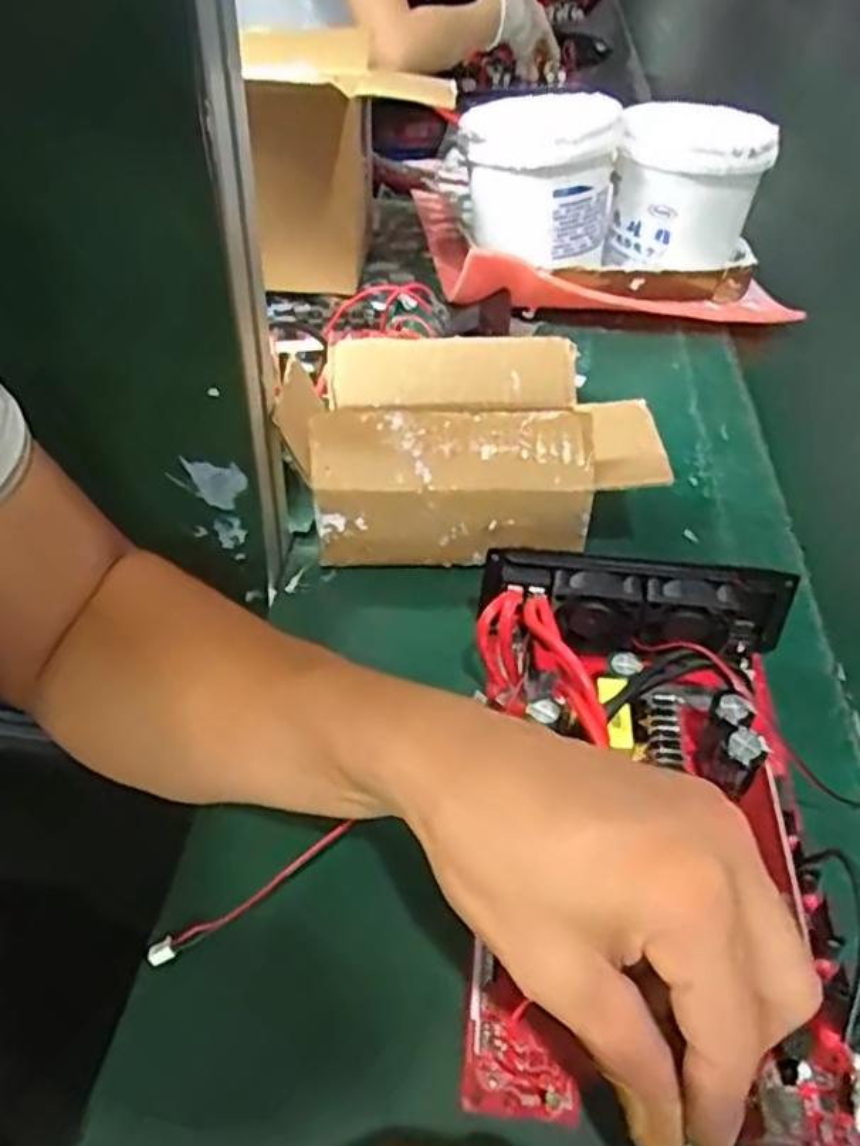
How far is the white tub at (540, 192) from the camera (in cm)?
65.7
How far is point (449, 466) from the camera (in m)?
0.419
